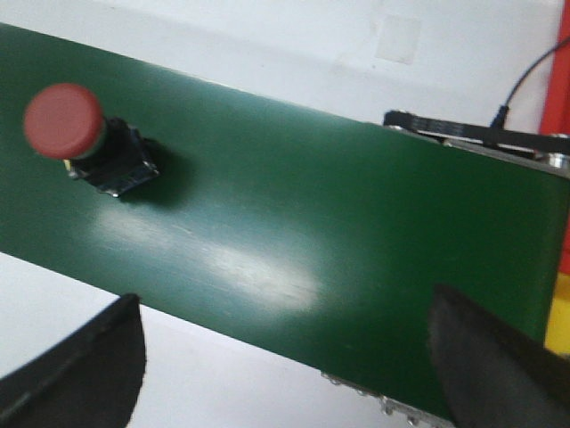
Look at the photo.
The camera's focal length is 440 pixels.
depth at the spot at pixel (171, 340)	325 mm.
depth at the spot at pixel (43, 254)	272 mm.
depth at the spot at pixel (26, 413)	66 mm.
